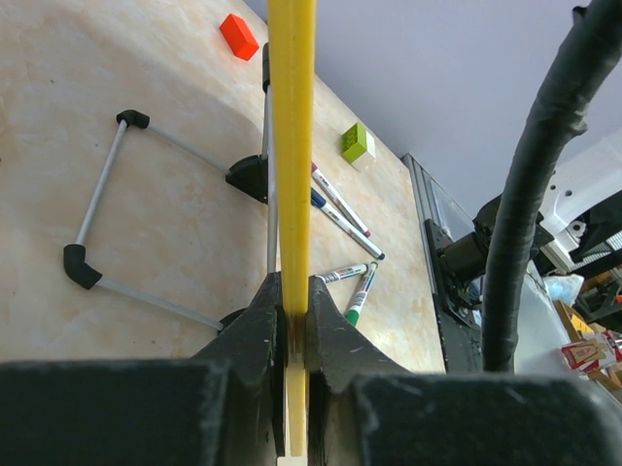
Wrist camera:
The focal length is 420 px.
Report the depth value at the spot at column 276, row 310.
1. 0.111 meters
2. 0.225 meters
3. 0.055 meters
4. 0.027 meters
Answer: 1
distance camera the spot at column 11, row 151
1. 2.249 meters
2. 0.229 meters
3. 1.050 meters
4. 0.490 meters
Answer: 2
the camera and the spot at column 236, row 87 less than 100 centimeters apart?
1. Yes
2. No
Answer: 1
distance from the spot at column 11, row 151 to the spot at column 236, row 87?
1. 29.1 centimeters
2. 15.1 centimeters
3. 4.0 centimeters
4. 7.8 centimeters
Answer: 1
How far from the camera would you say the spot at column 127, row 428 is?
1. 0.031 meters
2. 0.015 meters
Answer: 1
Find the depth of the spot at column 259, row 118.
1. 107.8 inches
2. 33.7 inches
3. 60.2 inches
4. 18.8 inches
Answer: 4
